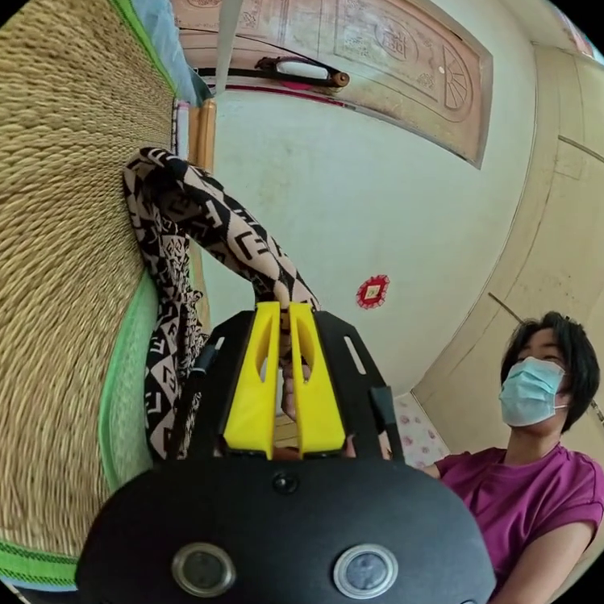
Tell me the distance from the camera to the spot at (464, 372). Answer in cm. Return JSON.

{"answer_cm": 254}

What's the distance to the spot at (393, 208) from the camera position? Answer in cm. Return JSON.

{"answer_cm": 128}

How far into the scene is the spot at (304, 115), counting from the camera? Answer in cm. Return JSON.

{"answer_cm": 83}

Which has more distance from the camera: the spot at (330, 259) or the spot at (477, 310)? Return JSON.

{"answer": "spot at (477, 310)"}

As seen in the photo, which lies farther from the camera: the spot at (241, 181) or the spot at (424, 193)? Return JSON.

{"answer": "spot at (424, 193)"}

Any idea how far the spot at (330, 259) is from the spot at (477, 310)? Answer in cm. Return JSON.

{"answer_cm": 234}

